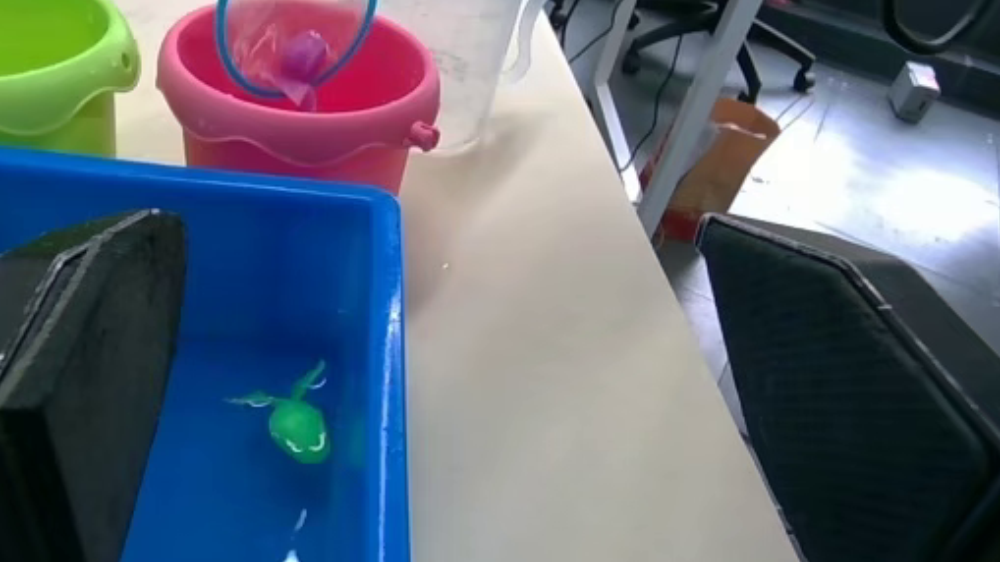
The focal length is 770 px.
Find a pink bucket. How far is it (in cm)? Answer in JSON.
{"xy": [368, 136], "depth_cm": 27.9}
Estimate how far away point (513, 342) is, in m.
0.330
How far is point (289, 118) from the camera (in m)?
0.268
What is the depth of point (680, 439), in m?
0.302
